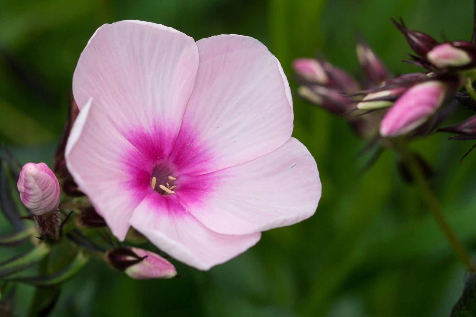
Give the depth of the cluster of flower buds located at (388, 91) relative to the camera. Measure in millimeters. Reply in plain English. 74 millimetres or so.
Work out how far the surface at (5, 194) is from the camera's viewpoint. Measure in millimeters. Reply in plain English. I'd estimate 85 millimetres.
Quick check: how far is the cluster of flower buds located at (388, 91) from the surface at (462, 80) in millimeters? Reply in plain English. roughly 7 millimetres
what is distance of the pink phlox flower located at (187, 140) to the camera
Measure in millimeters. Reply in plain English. Estimated at 81 millimetres.
